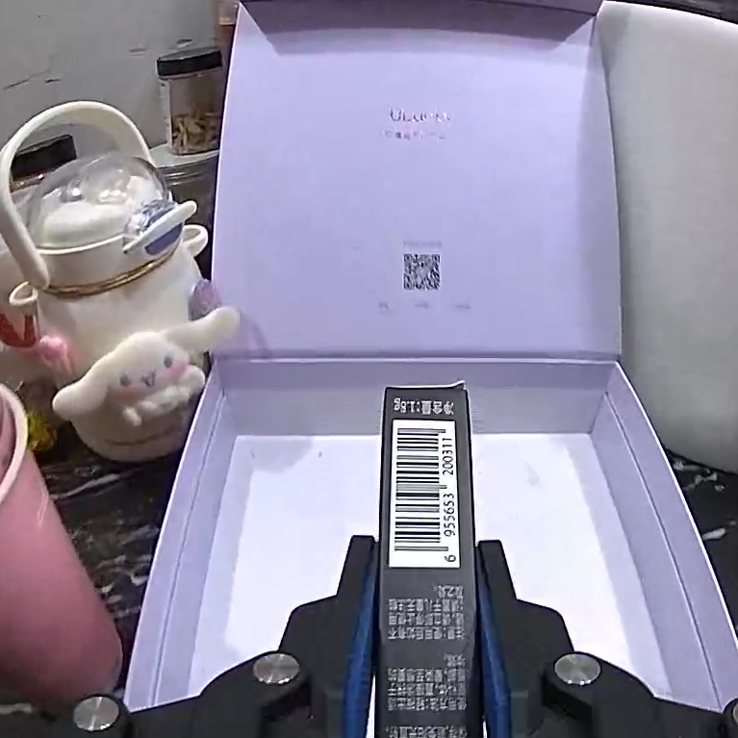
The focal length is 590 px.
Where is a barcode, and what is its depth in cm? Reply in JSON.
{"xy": [424, 500], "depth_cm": 11.1}
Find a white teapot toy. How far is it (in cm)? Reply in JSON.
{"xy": [104, 248], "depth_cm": 23.0}
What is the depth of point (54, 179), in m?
0.23
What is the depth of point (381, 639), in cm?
9.6
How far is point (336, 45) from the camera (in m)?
0.29
